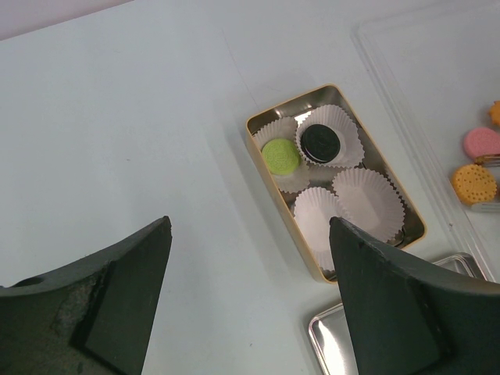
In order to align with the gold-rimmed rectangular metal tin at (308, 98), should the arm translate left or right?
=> Right!
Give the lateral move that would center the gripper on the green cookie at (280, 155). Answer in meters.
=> 0.035 meters to the right, approximately.
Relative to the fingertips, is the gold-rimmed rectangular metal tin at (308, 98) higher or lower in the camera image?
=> The gold-rimmed rectangular metal tin at (308, 98) is higher in the camera image.
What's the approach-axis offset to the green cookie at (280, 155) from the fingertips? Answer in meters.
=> About 0.174 meters.
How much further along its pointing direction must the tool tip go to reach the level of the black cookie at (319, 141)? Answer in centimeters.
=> Close to 18.2 centimeters.
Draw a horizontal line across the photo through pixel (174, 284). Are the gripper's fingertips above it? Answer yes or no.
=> Yes.
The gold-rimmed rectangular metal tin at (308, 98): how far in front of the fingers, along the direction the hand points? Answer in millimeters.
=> Roughly 220 millimeters ahead of the tips.
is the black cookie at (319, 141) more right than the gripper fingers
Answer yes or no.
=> yes
